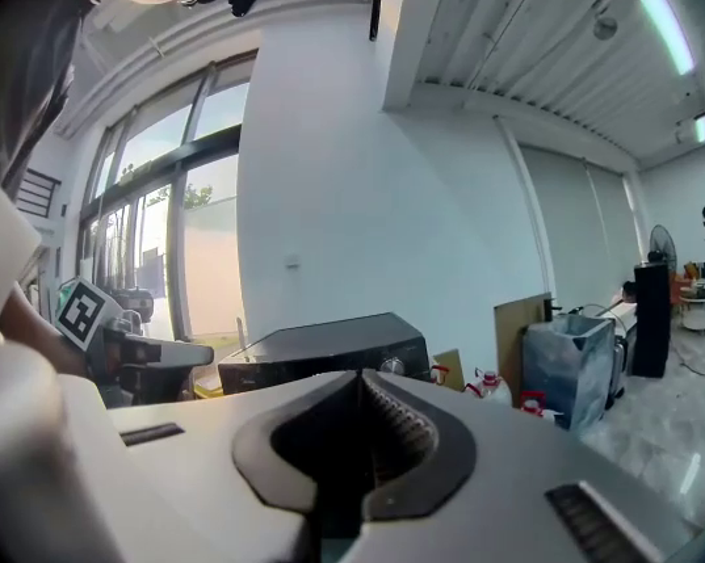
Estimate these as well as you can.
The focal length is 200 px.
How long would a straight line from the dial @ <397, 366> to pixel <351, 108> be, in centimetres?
about 188.2 cm
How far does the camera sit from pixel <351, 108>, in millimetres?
about 1340 mm
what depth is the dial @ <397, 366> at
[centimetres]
about 46.9 cm
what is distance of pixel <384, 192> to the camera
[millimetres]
about 1313 mm
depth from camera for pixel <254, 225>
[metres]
about 1.310 m
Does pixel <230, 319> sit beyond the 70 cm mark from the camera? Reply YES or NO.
YES
